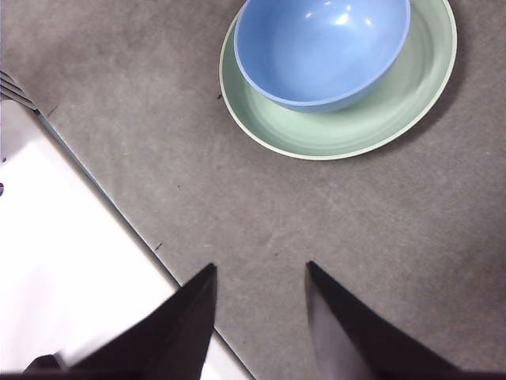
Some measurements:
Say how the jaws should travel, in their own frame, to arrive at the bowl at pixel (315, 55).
Right: 2.0 in, up: 2.6 in, forward: 9.8 in

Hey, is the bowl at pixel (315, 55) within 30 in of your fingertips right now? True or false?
True

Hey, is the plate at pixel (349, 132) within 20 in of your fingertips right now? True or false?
True

